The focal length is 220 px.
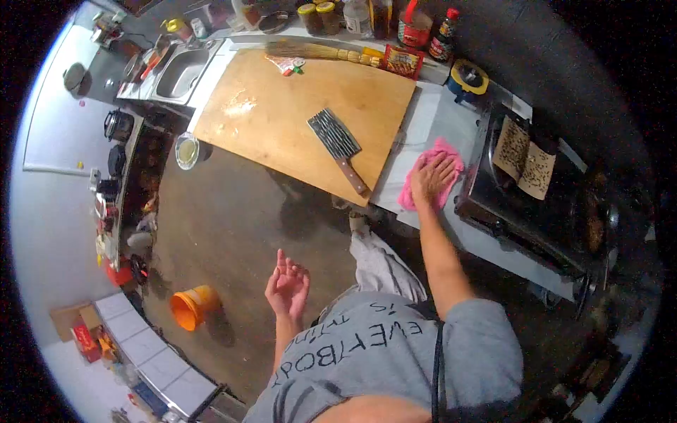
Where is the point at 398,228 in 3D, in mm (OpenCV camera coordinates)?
(315, 88, 1169)

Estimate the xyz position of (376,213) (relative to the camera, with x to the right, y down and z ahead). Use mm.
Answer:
(200, 11, 1234)

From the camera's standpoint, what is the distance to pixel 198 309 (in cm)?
125.2

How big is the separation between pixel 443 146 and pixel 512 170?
8.84 inches

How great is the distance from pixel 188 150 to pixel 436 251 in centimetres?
99.6

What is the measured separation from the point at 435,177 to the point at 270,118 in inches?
21.89

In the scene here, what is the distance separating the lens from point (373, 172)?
1.970 feet

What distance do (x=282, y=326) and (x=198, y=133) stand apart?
810mm

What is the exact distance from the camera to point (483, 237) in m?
0.541

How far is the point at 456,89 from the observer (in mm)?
560

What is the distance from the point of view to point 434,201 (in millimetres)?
577

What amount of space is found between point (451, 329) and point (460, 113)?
2.060 feet

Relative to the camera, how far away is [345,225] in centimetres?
128.1

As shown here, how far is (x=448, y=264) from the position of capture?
371 mm

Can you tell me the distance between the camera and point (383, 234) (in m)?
1.198

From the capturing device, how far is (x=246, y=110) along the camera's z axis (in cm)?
66.7

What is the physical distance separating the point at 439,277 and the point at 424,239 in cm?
11.6

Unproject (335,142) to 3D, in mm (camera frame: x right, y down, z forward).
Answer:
(-18, -202, 616)
